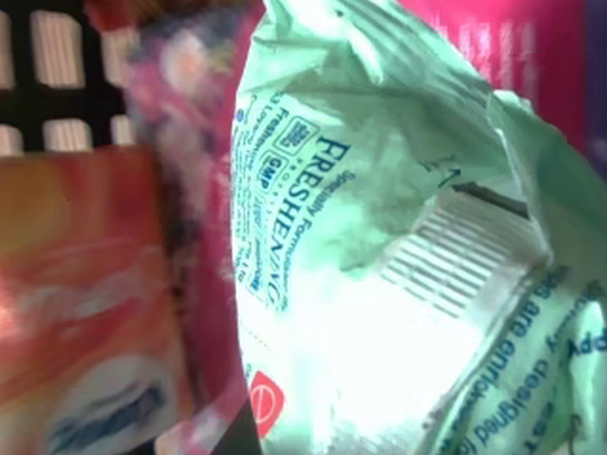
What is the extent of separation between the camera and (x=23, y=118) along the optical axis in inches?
6.84

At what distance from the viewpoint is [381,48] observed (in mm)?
83

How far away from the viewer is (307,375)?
0.066 meters

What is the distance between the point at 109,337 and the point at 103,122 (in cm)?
7.2

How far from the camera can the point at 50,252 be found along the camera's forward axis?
145 mm

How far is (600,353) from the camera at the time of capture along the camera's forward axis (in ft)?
0.197

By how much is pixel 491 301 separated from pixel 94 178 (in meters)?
0.117

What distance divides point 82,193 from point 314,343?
0.332 ft

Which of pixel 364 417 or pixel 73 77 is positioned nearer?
pixel 364 417

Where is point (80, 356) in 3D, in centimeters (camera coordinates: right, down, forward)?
(-5.3, 3.1, 15.4)

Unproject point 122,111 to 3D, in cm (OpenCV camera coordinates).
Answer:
(-5.8, -3.8, 20.1)

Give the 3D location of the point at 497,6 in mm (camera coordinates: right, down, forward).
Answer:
(41, -46, 124)

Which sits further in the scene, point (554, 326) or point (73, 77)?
point (73, 77)

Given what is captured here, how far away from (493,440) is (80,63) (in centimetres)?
16.9

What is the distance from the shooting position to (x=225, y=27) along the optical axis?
0.151 meters

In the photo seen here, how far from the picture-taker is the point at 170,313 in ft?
0.559

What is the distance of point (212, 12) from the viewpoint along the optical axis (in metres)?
0.154

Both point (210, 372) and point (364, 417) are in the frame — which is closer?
point (364, 417)

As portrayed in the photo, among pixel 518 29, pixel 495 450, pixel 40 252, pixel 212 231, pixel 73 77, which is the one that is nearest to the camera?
pixel 495 450

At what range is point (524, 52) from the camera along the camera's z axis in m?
0.123

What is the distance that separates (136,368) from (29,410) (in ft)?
0.084

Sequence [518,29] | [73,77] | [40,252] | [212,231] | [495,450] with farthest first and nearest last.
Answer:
[73,77] → [212,231] → [40,252] → [518,29] → [495,450]
